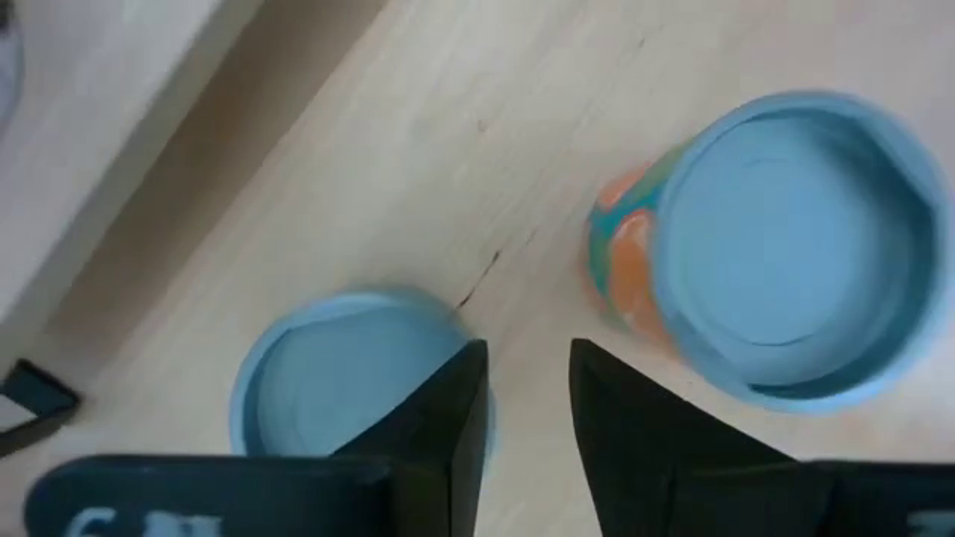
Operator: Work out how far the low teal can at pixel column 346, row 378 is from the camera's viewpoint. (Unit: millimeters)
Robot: 134 millimeters
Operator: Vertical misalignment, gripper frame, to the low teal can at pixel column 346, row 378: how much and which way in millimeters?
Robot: down: 18 millimeters
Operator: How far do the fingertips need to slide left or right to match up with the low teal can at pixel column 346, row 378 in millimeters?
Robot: left: 48 millimeters
